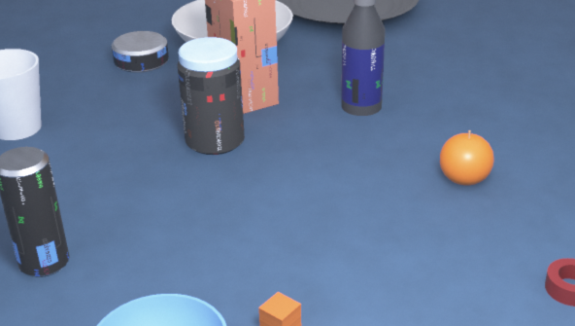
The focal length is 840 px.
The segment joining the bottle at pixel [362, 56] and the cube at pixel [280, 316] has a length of four hundred fifty-one millimetres.
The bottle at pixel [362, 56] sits one thousand one hundred twenty-seven millimetres from the camera.
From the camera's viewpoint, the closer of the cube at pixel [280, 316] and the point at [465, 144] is the cube at pixel [280, 316].
